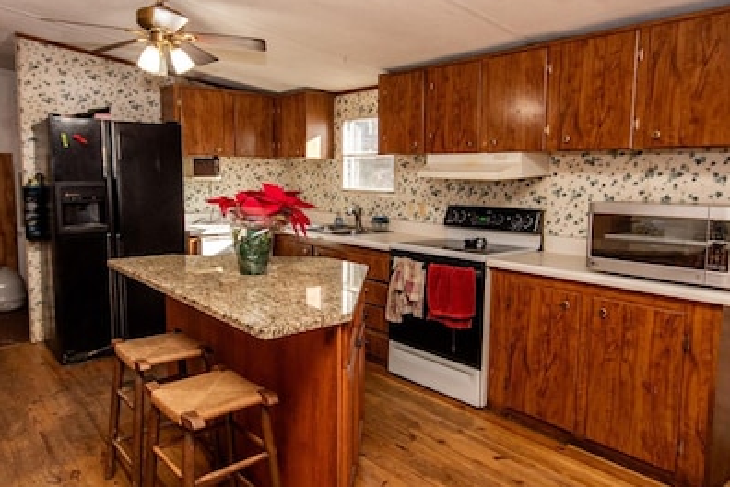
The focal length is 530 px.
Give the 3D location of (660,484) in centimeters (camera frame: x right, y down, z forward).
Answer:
(136, 110, 253)

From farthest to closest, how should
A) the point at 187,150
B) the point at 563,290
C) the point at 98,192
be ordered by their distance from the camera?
the point at 187,150
the point at 98,192
the point at 563,290

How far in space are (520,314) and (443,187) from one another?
147cm

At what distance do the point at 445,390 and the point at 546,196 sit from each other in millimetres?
1402

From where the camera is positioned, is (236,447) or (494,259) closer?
(236,447)

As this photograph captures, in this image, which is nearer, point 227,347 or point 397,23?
point 227,347

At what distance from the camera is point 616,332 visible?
260cm

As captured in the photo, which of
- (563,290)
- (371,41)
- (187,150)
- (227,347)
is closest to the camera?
(227,347)

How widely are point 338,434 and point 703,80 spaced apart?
2.24 metres

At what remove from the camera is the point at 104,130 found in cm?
388

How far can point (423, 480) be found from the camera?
8.19 feet

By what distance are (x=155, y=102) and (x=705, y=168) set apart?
4413mm

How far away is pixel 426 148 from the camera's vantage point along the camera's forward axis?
3.76 meters

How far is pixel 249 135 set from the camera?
5.09 m

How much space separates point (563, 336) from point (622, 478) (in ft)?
2.26

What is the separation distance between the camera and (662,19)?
8.39 feet

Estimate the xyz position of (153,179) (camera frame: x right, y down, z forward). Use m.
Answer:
(-1.67, -0.51, 4.14)

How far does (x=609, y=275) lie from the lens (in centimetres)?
266

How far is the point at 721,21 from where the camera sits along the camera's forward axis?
2375mm

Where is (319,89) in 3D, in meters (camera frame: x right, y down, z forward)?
(-0.43, -1.45, 4.94)

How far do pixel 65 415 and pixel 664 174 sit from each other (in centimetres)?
365

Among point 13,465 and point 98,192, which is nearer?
point 13,465

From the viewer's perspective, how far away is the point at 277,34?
3.36 metres
